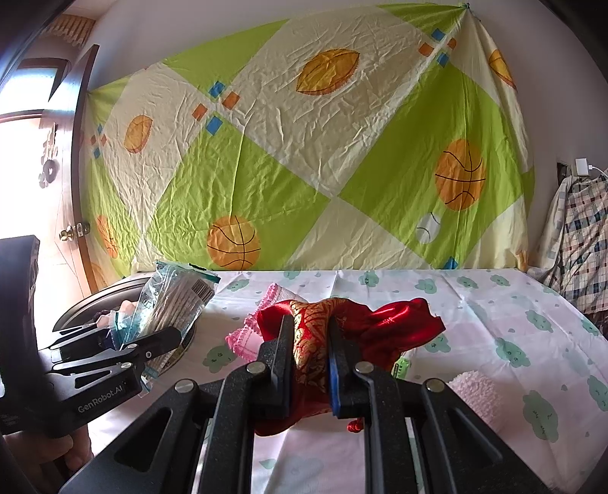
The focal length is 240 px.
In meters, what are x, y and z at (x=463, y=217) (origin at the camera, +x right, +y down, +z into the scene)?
(0.360, -0.072, 0.438)

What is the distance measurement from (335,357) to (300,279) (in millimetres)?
431

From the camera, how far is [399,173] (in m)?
0.45

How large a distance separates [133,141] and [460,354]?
89.9 cm

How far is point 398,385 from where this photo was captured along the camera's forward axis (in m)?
0.07

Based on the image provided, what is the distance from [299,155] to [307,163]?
0.076 ft

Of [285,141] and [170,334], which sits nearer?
[170,334]

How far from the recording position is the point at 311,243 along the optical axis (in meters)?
0.53

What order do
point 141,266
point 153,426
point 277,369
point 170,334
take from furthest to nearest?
1. point 141,266
2. point 170,334
3. point 277,369
4. point 153,426

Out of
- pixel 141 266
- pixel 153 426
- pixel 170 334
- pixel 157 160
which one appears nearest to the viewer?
pixel 153 426

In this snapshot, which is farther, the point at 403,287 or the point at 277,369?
the point at 403,287

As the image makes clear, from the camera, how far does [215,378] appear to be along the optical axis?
0.22 m

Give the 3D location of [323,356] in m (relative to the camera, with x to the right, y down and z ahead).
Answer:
(0.008, 0.044, 0.087)

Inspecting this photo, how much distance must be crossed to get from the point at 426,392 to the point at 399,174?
18.59 inches

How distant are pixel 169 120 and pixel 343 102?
1.481 ft

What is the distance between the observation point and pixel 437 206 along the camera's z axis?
0.45 m

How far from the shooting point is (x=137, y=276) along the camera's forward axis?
0.64m

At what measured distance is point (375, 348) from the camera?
0.14m

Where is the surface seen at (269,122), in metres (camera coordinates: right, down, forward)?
(-0.076, -0.273, 0.455)

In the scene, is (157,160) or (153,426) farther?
(157,160)

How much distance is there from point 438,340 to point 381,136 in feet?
1.27

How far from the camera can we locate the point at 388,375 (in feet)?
0.22

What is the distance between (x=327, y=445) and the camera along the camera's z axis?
136 millimetres
